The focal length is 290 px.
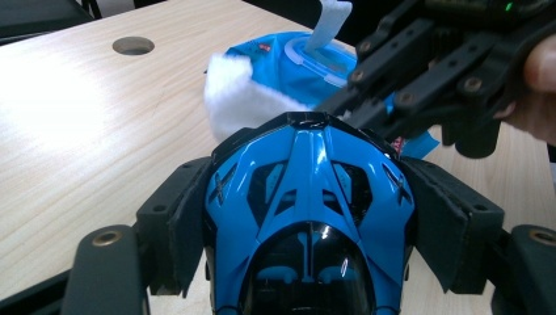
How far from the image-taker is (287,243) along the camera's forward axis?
0.075m

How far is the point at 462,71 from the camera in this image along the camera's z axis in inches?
4.26

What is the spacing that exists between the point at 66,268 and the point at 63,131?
0.432 ft

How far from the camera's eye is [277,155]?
79mm

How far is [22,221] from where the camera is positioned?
19.6cm

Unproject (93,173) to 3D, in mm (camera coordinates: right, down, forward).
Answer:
(-150, 13, 230)

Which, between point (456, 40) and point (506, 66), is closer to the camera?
point (506, 66)

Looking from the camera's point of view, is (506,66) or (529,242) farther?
(506,66)

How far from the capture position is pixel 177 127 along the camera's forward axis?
0.921ft

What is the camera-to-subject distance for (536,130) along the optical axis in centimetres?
15.1

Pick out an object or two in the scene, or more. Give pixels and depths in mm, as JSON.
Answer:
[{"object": "blue toy shell", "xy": [308, 217], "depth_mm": 75}]

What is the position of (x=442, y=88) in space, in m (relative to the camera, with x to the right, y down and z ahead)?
(0.063, -0.027, 0.109)

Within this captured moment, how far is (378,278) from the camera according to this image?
0.077 metres

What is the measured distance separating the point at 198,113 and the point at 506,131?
400 mm

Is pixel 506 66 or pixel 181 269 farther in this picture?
pixel 506 66

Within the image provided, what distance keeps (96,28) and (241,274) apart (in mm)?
433

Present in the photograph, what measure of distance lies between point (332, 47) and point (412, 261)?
0.692ft

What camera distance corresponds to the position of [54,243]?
190 mm
